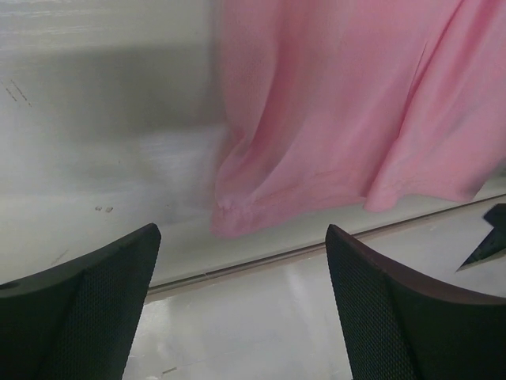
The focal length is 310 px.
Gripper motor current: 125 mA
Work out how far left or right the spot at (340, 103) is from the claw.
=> right 2.0 inches
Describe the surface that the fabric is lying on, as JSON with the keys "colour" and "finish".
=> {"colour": "pale grey", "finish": "smooth"}
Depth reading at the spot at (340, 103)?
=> 6.5 inches
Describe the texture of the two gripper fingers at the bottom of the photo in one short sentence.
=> The dark gripper fingers have a fine, ridged texture.
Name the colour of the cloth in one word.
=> Pink
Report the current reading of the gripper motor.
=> 125 mA
